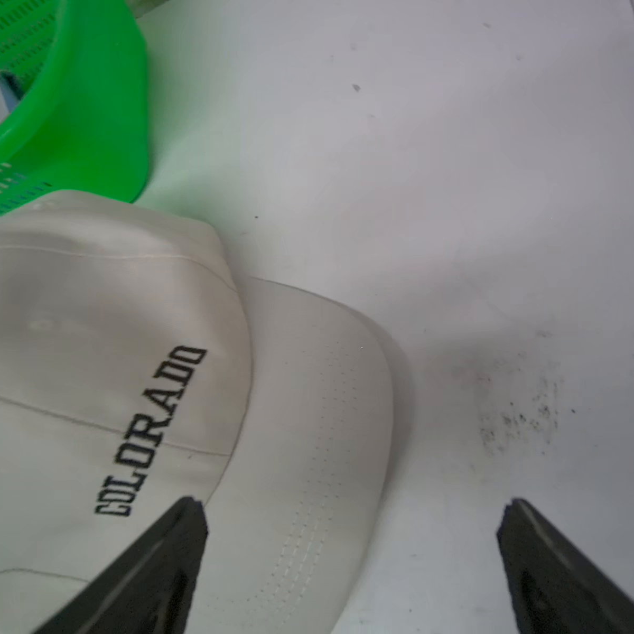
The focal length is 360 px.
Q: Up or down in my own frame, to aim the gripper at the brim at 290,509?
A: For pointing at the brim at 290,509, the required vertical shift in the gripper frame is down.
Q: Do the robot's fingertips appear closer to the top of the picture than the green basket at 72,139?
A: No.
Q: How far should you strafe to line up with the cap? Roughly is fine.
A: 105 millimeters to the left or so.
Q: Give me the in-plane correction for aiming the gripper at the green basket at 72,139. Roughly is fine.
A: Move 169 millimeters to the left and 80 millimeters up to align with the green basket.
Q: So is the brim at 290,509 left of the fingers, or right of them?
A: I'm going with left.
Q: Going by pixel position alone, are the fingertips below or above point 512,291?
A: The fingertips appear below point 512,291 in the photo.
